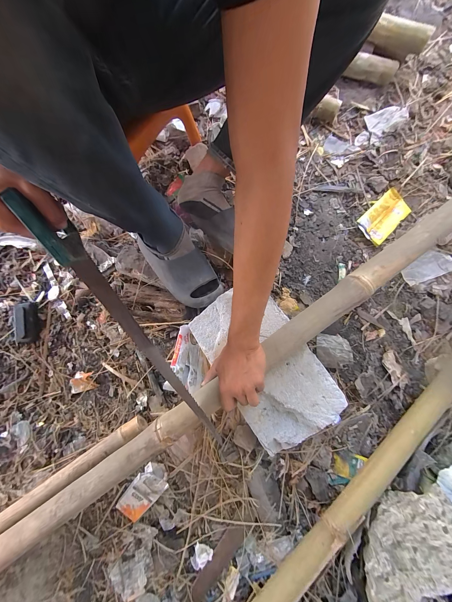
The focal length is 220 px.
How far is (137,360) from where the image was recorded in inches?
22.53

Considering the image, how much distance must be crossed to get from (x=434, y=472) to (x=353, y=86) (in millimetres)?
1075

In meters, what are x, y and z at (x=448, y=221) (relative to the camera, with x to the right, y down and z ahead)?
(0.420, -0.150, 0.418)

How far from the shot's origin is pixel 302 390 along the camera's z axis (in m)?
0.46

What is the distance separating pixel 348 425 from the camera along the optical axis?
542 mm

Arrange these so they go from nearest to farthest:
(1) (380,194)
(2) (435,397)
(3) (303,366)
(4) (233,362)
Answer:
(4) (233,362)
(3) (303,366)
(2) (435,397)
(1) (380,194)

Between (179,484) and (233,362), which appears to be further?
(179,484)

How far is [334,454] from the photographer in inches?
21.09

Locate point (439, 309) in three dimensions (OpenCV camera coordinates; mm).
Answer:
(562, 23, 581)

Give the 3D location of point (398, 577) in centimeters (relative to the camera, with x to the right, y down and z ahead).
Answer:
(32.4, 52.1, 41.7)

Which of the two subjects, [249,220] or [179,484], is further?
[179,484]

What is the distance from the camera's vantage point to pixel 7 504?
50.8cm

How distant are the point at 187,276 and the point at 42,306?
409 mm

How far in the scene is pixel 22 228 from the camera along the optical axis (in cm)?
28.3

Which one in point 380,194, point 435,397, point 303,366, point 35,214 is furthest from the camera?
point 380,194

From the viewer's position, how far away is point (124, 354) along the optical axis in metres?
0.58

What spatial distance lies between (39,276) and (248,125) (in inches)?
26.22

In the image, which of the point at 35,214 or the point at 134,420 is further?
the point at 134,420

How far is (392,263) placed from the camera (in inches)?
16.60

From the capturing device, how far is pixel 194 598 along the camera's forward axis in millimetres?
473

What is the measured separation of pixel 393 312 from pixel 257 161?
559mm

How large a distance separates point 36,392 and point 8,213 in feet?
1.64

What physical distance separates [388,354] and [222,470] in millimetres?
499
